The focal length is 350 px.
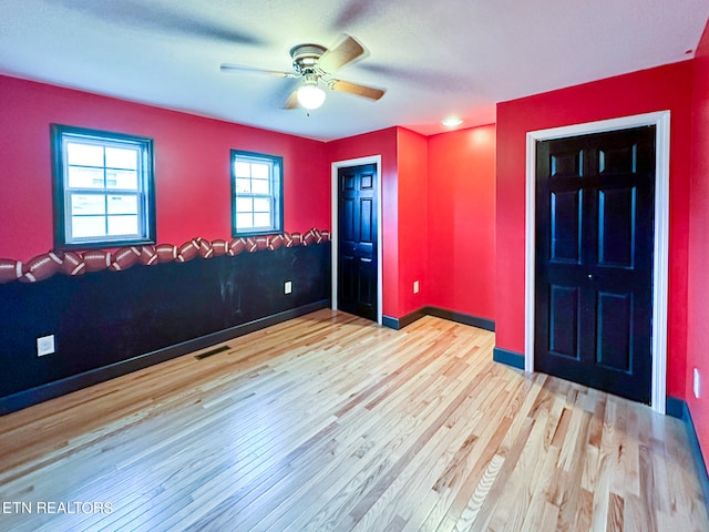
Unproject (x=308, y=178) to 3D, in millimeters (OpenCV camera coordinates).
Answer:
(-603, -1140, 4625)

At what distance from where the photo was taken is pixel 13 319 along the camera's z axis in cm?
251

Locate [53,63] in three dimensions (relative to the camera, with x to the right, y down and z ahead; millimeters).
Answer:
(-1932, -1299, 2266)

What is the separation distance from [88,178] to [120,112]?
62cm

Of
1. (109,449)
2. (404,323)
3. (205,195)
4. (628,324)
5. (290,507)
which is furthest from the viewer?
(404,323)

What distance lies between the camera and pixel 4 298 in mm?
2469

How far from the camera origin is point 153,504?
1650mm

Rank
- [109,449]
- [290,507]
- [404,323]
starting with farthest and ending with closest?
1. [404,323]
2. [109,449]
3. [290,507]

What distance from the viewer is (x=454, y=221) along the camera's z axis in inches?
167

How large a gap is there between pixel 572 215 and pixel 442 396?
1691mm

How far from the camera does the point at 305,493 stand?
1.71 m

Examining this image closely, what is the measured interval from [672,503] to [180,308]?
3710 millimetres

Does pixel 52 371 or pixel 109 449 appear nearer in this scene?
pixel 109 449

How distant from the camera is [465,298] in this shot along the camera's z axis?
14.0 feet

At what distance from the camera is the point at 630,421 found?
89.7 inches

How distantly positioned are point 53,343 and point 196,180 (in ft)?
5.90

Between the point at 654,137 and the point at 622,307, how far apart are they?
46.1 inches

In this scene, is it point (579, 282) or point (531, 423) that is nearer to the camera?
point (531, 423)

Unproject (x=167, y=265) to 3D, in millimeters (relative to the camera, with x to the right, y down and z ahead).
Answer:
(-1763, -5, 3330)

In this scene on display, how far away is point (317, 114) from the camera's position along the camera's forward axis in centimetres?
348

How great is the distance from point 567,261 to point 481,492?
1.87 m

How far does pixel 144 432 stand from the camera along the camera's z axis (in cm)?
220
